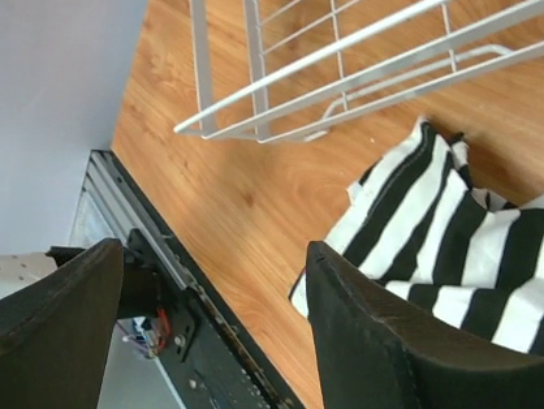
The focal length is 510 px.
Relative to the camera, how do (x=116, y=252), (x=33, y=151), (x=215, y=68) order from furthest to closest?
(x=33, y=151)
(x=215, y=68)
(x=116, y=252)

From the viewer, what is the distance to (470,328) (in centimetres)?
33.2

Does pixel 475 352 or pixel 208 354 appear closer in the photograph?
pixel 475 352

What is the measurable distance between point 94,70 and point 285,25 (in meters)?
0.405

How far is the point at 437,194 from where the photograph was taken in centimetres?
34.8

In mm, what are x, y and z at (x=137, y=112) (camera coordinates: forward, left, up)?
(723, 197, 134)

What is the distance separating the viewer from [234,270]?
54.3cm

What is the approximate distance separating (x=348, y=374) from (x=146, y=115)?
2.141 ft

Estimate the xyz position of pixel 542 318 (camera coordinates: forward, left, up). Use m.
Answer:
(0.296, -0.151, -0.064)

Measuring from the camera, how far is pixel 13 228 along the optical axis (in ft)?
2.762

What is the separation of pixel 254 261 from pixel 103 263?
0.395 metres

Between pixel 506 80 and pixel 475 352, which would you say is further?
pixel 506 80

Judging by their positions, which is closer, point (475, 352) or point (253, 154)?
point (475, 352)

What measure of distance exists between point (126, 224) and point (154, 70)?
0.741 feet

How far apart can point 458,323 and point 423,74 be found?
0.174 metres

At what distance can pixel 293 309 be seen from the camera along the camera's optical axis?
47.6cm

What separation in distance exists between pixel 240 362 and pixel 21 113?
0.504 m

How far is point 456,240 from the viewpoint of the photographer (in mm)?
319

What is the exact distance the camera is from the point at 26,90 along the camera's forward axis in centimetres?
72.5

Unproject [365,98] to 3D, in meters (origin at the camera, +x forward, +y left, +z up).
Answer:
(0.412, -0.074, 0.086)

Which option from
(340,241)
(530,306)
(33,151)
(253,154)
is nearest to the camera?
(530,306)

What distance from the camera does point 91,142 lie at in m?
0.832

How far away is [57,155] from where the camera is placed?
81.3 cm
